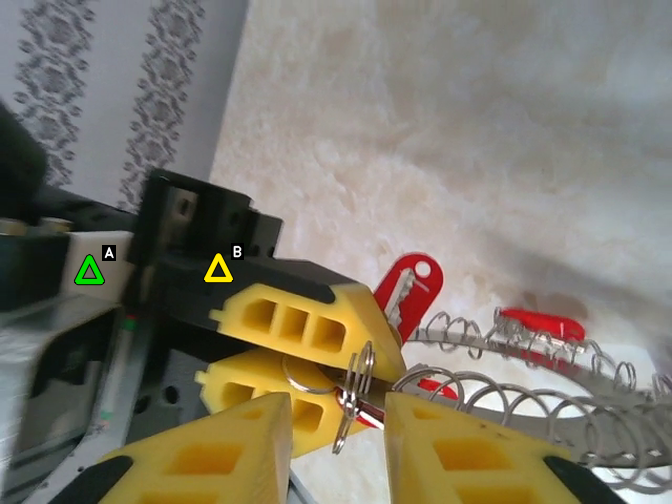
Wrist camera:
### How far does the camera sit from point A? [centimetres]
About 12.0 centimeters.

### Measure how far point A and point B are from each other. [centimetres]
About 3.7 centimeters.

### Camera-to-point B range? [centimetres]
About 13.3 centimeters.

